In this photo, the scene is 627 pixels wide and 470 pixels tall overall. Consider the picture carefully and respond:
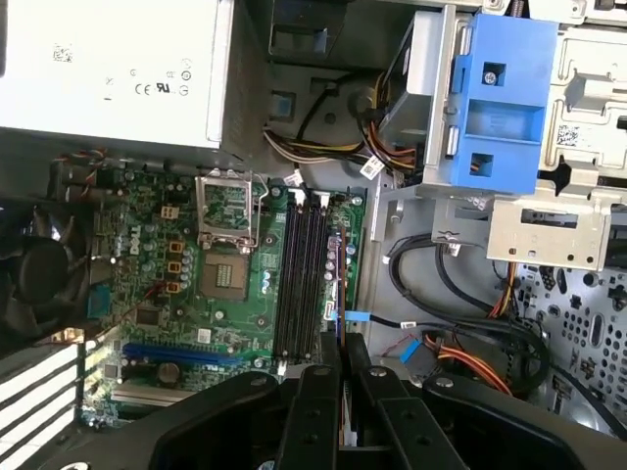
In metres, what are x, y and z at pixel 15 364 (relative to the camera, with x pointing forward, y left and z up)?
(0.278, 0.217, -0.091)

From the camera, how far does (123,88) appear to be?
19.8 centimetres

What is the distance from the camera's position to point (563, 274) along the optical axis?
291 mm

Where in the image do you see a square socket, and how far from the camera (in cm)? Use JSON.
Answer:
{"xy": [227, 265], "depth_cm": 34.7}

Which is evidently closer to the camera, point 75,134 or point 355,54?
point 75,134

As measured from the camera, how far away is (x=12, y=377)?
0.277 meters

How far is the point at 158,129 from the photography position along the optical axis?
19.9cm

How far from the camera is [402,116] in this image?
238 millimetres

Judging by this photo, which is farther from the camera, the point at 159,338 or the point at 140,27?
the point at 159,338

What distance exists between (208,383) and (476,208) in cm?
28.0

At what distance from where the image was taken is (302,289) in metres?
0.343

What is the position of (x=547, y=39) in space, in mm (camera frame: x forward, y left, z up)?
(182, -111, 95)

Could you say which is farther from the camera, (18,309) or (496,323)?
(496,323)

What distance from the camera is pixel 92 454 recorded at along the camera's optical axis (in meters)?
0.077

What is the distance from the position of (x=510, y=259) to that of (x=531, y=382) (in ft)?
0.465

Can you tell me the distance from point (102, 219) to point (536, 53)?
346 millimetres

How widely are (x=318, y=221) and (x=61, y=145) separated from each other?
0.650 ft

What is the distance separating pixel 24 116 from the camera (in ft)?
0.657
